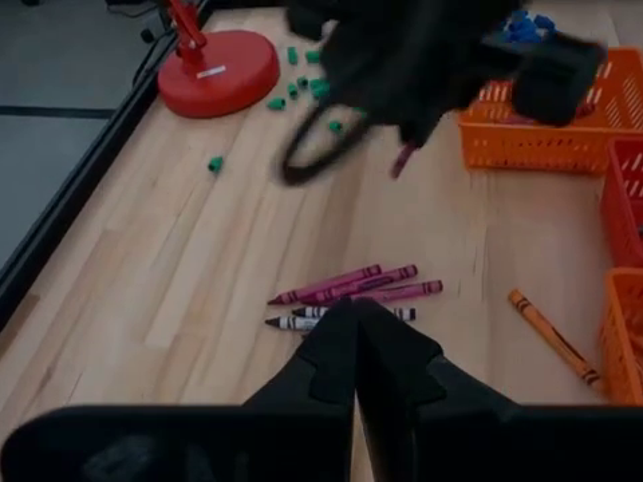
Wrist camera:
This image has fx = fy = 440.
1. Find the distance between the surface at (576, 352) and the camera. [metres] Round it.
The camera is separated from the surface at (576, 352) by 0.28 m.
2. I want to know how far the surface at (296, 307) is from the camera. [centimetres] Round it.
The z-distance from the camera to the surface at (296, 307) is 34 cm.
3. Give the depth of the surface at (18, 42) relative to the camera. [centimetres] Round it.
From where the picture was taken, the surface at (18, 42) is about 265 cm away.
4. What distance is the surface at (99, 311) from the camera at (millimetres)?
The estimated depth of the surface at (99, 311) from the camera is 361 mm.
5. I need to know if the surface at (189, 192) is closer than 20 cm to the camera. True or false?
false
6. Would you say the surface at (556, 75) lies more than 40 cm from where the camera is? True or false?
false
